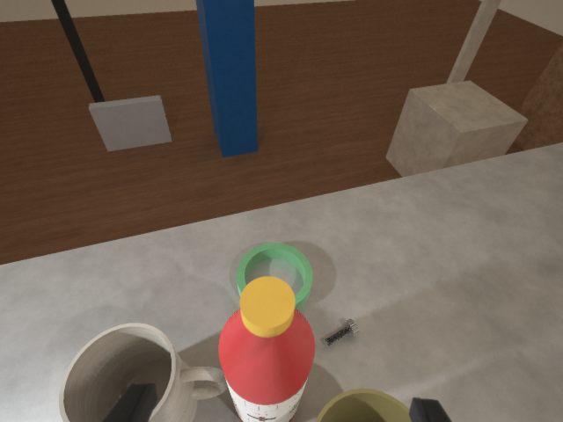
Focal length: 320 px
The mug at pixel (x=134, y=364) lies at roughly 31.8 cm from the camera.
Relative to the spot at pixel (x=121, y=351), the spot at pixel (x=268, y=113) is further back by 213.6 cm.
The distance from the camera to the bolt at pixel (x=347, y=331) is 36.6 cm.
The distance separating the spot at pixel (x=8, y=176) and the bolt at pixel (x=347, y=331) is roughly 227.7 cm.
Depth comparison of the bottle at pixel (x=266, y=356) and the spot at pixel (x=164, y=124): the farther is the spot at pixel (x=164, y=124).
